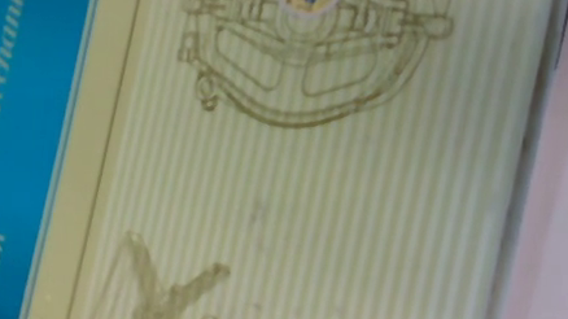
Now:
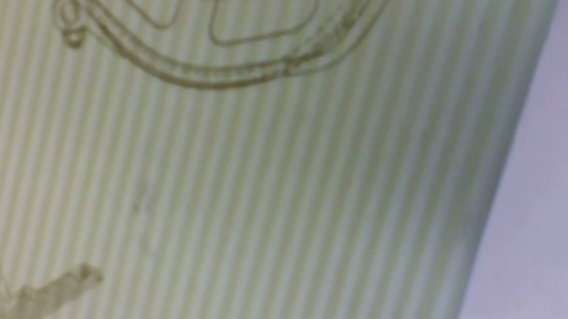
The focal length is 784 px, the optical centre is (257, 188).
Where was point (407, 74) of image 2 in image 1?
[441, 100]
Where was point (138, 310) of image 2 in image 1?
[256, 293]
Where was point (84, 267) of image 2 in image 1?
[216, 265]
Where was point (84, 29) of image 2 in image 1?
[216, 97]
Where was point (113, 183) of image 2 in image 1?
[237, 201]
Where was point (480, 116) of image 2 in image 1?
[495, 123]
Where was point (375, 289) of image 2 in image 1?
[429, 257]
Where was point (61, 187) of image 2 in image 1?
[200, 209]
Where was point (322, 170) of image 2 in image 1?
[385, 174]
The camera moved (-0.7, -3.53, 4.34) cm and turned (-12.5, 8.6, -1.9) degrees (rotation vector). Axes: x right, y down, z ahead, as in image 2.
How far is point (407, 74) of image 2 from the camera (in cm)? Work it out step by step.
In image 1: (441, 100)
Lens distortion: small
With the camera's turn undone = (441, 100) rotated by (12.5, -8.6, 1.9) degrees = (331, -72)
Parallax in y = -72 − 74 = -146 px
Pixels from centre = -72 − 188 = -260 px
Depth = (focal length × move down − pixels from centre × move ahead) / parallax = (784 × (-3.53) − (-260) × 4.34) / (-146) = (-2767.52 − (-1128.4)) / (-146) = -1639.12 / (-146) = 11.2 cm
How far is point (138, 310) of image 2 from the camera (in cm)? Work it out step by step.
In image 1: (256, 293)
Lens distortion: small
With the camera's turn undone = (256, 293) rotated by (12.5, -8.6, 1.9) degrees = (137, 119)
Parallax in y = 119 − 310 = -191 px
Pixels from centre = 119 − 188 = -69 px
Depth = (focal length × move down − pixels from centre × move ahead) / parallax = (784 × (-3.53) − (-69) × 4.34) / (-191) = (-2767.52 − (-299.46)) / (-191) = -2468.06 / (-191) = 12.9 cm
